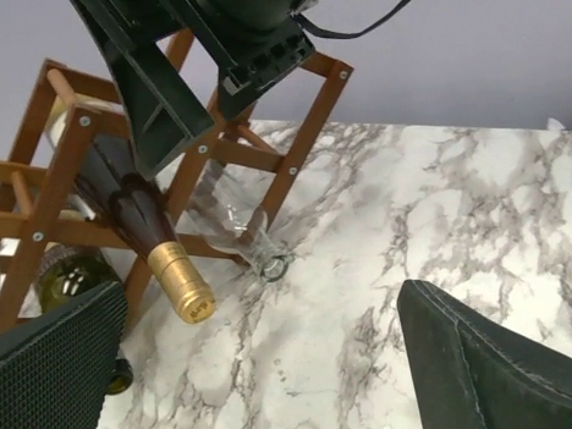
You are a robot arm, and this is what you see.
- Where would the dark bottle near [121, 196] land, bottom or top, once the image is given a quarter-turn counterclockwise?
- bottom
- To set a cup down right next to the dark bottle near [121, 196], which side of the image should it go on, left or right?
- left
